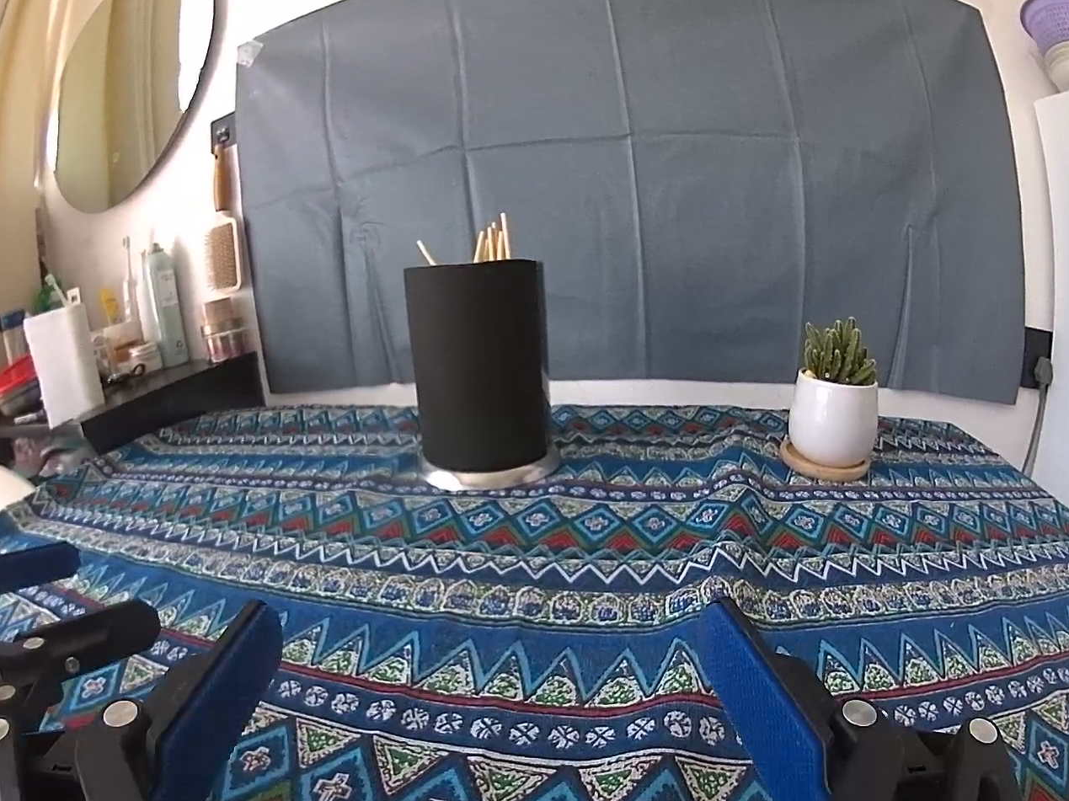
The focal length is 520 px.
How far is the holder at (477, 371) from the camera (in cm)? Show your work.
Actual size ≈ 9.6 cm
Opposite edges: (416, 380), (545, 370)
Size in the image = sqrt((545 - 416)^2 + (380 - 370)^2) = 129 px
Depth = focal length * actual size / size in the image = 520 * 9.6 / 129 = 38.7 cm
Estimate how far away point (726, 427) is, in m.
0.45
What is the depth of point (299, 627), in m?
0.24
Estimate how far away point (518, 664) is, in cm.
20.8
